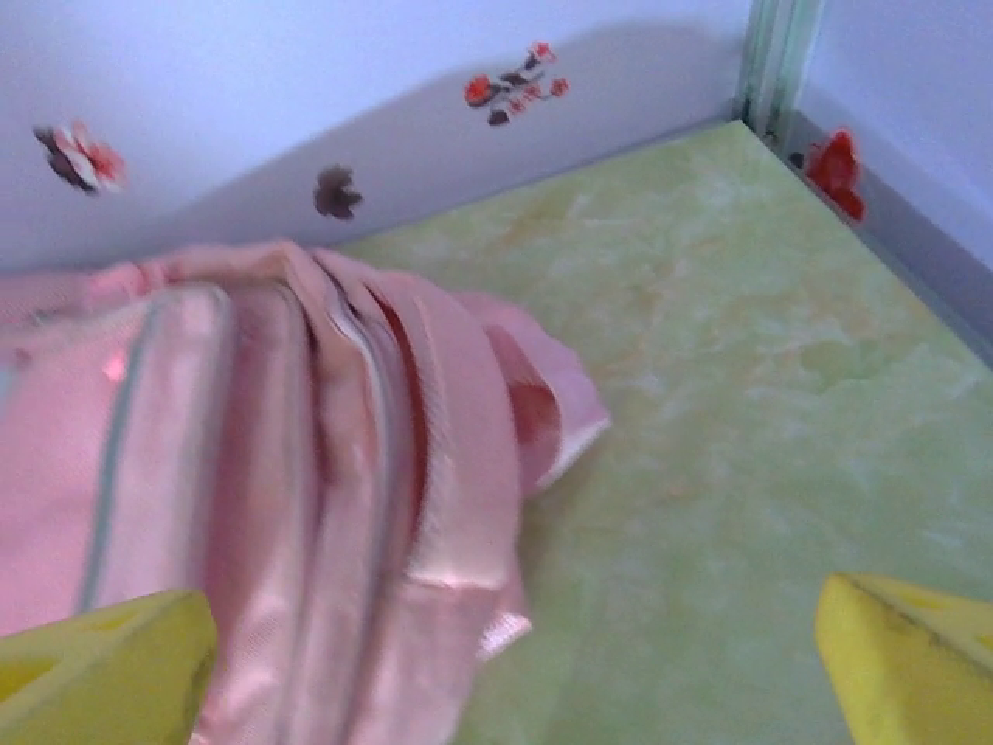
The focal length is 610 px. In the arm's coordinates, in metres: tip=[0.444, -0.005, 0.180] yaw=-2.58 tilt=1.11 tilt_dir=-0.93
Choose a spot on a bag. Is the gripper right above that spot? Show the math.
Bag: pixel (281, 467)
Going straight down, the gripper lands: below the image
Error right in the image ≈ -0.092 m
Error up in the image ≈ 0.077 m
Image right, in the arm's axes = (cos(yaw), sin(yaw)) = (cos(-2.58), sin(-2.58)) = (-0.846, -0.533)
Image up, in the arm's axes = (-sin(yaw), cos(yaw)) = (0.533, -0.846)
Move = error right × image right + error up × image up = -0.092 × (-0.846, -0.533) + 0.077 × (0.533, -0.846) = (0.119, -0.016) m
New position = tip + move = (0.444, -0.005) + (0.119, -0.016) = (0.563, -0.021) m
Distance to move = √(0.119² + (-0.016)²) = 0.120 m
Lined up (within 0.02 m)? 0.120 ≥ 0.02, so no
